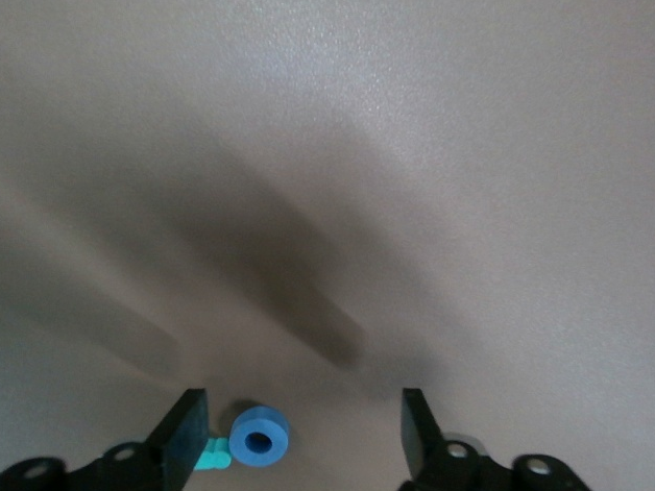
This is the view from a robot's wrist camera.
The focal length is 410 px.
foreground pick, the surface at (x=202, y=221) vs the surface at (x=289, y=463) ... The surface at (x=202, y=221)
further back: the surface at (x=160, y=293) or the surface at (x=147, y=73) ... The surface at (x=160, y=293)
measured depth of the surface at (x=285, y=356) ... 165 millimeters
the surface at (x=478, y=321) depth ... 166 millimeters
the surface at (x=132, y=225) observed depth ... 146 millimeters
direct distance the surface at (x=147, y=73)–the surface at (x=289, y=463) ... 167 millimeters
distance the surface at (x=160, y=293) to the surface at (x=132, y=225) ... 27 millimeters
